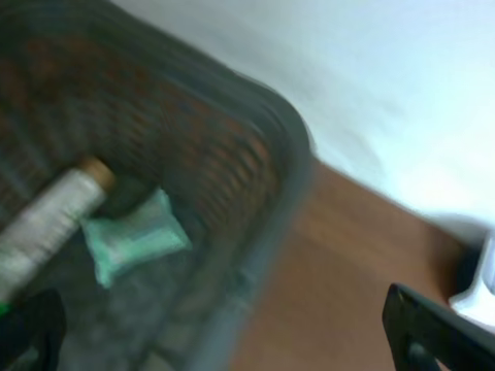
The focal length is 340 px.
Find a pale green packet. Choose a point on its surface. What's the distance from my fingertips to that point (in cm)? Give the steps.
Where the fingertips would meet: pixel (223, 304), depth: about 9.5 cm
Pale green packet: pixel (130, 240), depth: about 43.7 cm
Ahead = object depth - fingertip depth = 43.7 - 9.5 = 34.2 cm
Right of the fingertips: about -12.5 cm
Down from the fingertips: about 3.8 cm
Total distance = sqrt(ahead^2 + right^2 + down^2) = sqrt(34.2^2 + (-12.5)^2 + 3.8^2) = 36.6 cm
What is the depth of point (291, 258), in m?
0.53
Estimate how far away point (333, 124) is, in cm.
55.0
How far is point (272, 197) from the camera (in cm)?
25.4
